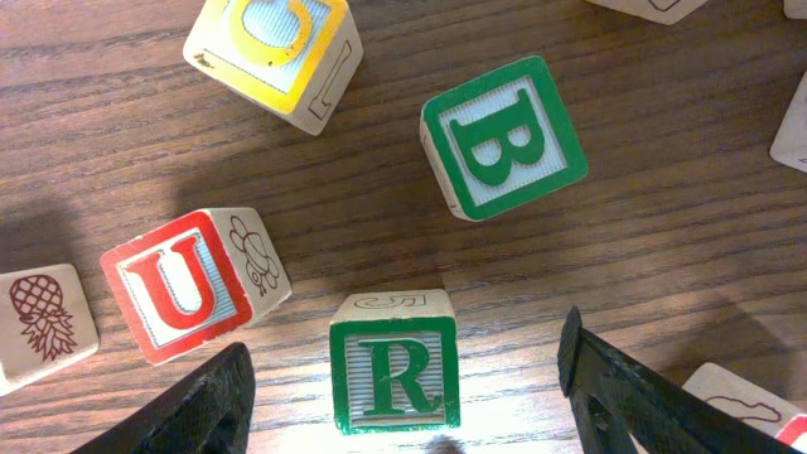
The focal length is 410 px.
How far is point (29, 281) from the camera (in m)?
0.11
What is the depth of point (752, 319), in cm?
12.2
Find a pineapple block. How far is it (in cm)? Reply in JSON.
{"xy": [46, 324], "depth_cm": 11.3}
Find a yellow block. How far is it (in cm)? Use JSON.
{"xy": [274, 51], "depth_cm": 9.3}
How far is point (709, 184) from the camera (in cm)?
12.1
